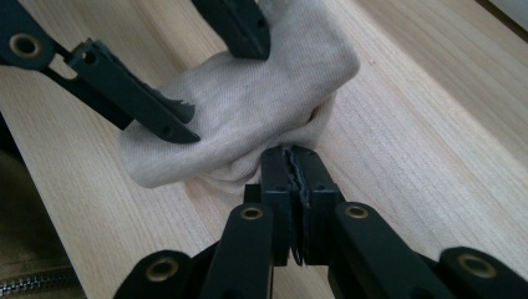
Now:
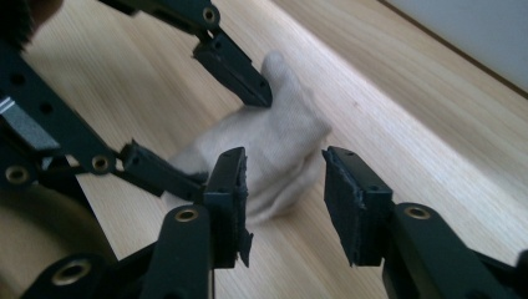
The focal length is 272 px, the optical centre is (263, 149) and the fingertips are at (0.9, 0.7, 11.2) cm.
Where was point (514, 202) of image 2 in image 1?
out of view
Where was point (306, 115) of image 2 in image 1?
[331, 44]
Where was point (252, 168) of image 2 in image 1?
[246, 117]
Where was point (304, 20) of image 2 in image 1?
out of view
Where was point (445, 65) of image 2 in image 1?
[479, 28]
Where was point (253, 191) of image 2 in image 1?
[245, 147]
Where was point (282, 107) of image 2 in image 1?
[292, 35]
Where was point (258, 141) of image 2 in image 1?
[258, 83]
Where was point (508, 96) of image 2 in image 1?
out of view
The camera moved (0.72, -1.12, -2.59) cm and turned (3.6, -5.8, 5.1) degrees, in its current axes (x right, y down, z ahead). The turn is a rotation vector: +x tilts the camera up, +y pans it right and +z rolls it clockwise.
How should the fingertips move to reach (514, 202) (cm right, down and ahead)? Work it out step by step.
Same point in image 1: out of view, so can't triangulate
Depth: about 12.5 cm
Right of the camera: about 11.7 cm
Down from the camera: about 2.5 cm
From the fingertips = (right, down, depth) - fingertips = (11.7, 2.5, 12.5) - (0.9, 0.7, 11.2) = (10.8, 1.8, 1.3) cm
Between the fingers? no
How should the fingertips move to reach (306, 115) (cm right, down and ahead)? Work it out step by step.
Same point in image 1: (331, 44)
Lens distortion: small
Corrected for the turn = (331, 44) rotated by (-3.6, 5.8, -5.1) degrees = (350, 54)
Shift in y = 54 - 115 = -61 px
Pixels from centre = 54 - 149 = -95 px
Depth = (focal length * move down - pixels from centre * move ahead) / shift = (272 * (-1.12) - (-95) * (-2.59)) / (-61) = (-304.64 - 246.05) / (-61) = -550.69 / (-61) = 9.0 cm
Right of the camera = (x - centre x) * depth / focal length = (306 - 263) * 9.0 / 272 = 1.4 cm
Down from the camera = (y - centre y) * depth / focal length = (115 - 149) * 9.0 / 272 = -1.1 cm
From the fingertips = (right, down, depth) - fingertips = (1.4, -1.1, 9.0) - (0.9, 0.7, 11.2) = (0.5, -1.8, -2.2) cm
Between the fingers? no
